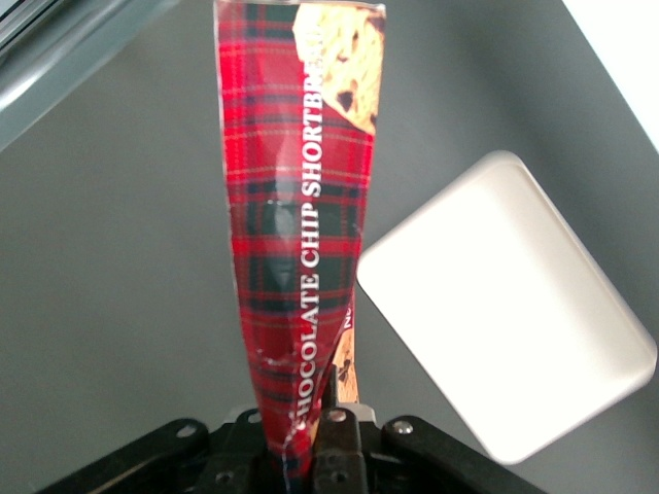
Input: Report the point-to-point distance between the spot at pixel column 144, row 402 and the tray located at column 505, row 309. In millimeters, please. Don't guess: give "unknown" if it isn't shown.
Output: ~550 millimeters
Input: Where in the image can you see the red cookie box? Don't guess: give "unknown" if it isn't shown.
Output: column 299, row 206
